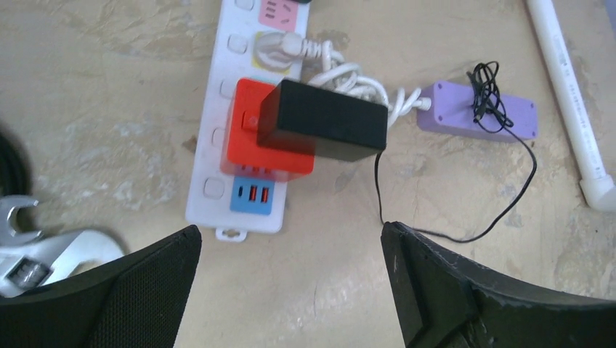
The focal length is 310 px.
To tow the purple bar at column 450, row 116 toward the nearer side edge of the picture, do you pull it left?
No.

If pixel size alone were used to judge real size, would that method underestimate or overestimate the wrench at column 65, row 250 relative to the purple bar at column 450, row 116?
Overestimate.

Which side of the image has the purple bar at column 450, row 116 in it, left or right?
Right.

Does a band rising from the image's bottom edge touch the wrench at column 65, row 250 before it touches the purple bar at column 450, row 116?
Yes.

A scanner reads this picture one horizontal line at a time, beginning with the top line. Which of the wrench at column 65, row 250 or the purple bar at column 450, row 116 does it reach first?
The purple bar.

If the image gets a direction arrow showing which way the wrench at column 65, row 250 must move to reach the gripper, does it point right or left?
Right.

